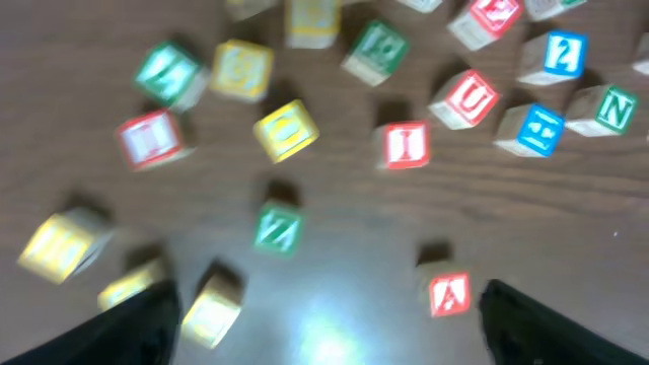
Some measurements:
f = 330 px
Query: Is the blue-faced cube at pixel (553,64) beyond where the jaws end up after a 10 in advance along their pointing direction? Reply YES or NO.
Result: NO
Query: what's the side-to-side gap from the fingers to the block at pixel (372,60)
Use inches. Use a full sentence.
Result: Seen from the wrist camera, the block at pixel (372,60) is offset from the fingertips by 1.2 in to the right.
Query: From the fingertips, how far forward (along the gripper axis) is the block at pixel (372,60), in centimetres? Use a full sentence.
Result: Looking down the gripper's axis, the fingertips are behind the block at pixel (372,60) by 16.6 cm.
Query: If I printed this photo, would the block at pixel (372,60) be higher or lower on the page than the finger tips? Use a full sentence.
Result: In the photo, the block at pixel (372,60) appears higher than the finger tips.
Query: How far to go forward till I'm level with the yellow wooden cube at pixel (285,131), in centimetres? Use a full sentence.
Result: The axial distance from the jaws to the yellow wooden cube at pixel (285,131) is 14.3 cm.
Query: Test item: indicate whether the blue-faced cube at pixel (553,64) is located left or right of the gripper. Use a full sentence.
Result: From the hand's current position, the blue-faced cube at pixel (553,64) is to the right.
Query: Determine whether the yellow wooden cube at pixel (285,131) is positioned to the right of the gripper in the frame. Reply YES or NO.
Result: NO
